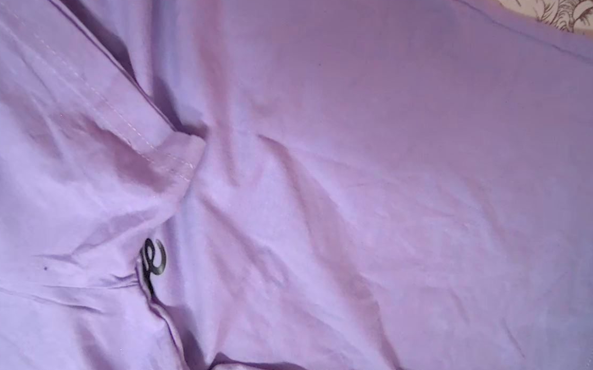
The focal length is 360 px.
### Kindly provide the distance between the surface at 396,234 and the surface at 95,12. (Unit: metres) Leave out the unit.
0.207

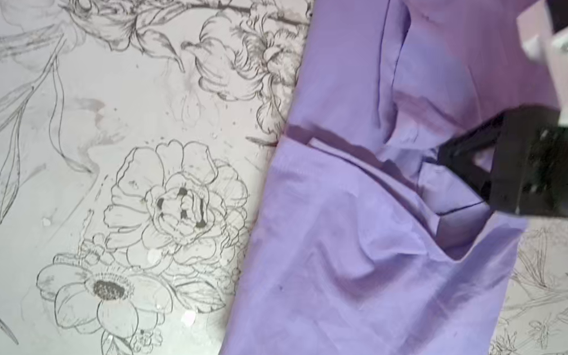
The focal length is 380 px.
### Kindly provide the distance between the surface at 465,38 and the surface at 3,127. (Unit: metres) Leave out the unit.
0.379

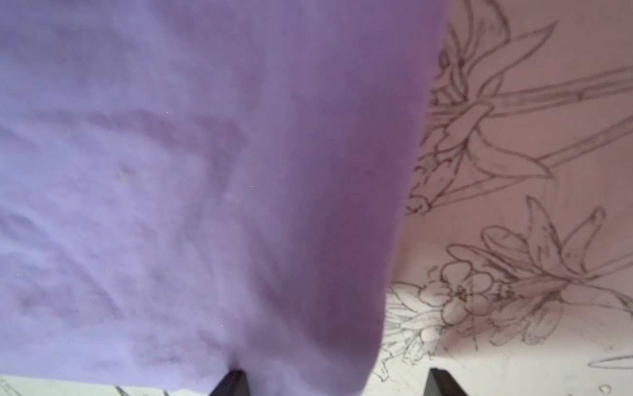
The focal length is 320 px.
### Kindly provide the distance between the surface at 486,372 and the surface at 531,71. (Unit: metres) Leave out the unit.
0.088

